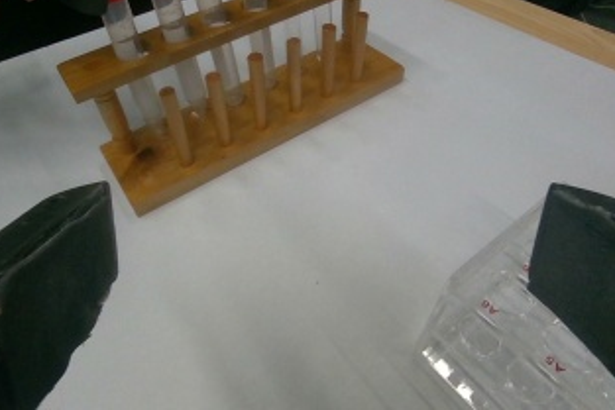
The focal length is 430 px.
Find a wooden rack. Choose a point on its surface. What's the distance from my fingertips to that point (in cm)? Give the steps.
Where the fingertips would meet: at (312, 198), depth ≈ 11.2 cm
Wooden rack: at (164, 165), depth ≈ 29.3 cm
Forward = object depth − fingertip depth = 29.3 − 11.2 = 18.1 cm
Right of the fingertips ≈ -8.7 cm
Down from the fingertips ≈ -1.2 cm
Distance = √(forward² + right² + down²) = √(18.1² + (-8.7)² + (-1.2)²) = 20.1 cm
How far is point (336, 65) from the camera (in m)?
0.355
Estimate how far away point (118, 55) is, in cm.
25.5
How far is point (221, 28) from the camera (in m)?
0.276
